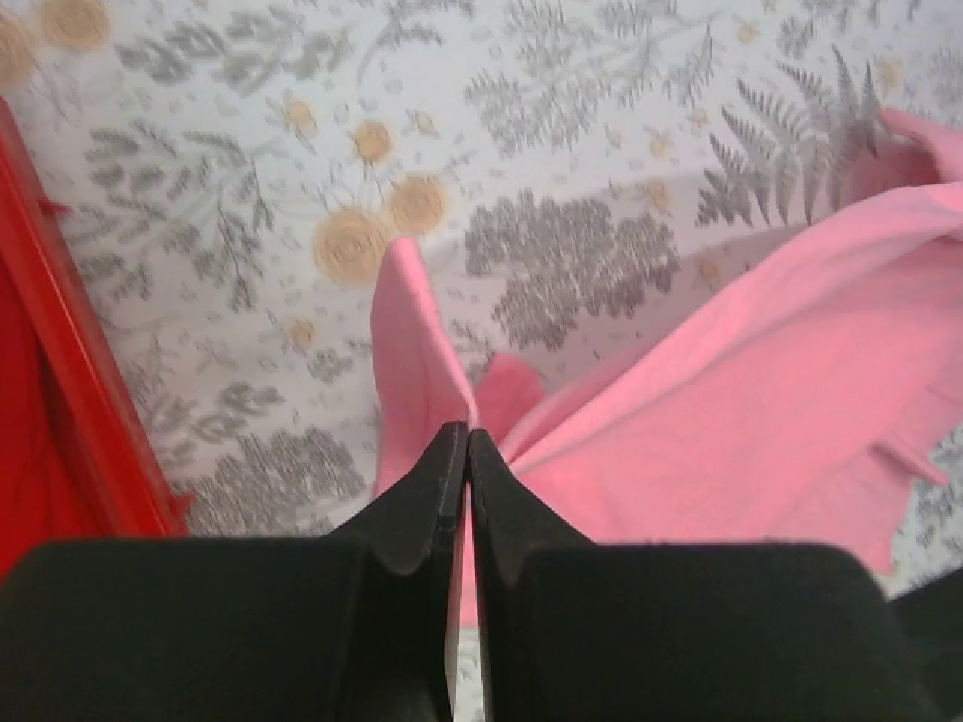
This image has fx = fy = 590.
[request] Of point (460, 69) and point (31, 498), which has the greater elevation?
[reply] point (31, 498)
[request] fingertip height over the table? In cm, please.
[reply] 17.5
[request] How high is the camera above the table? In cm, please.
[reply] 31.8
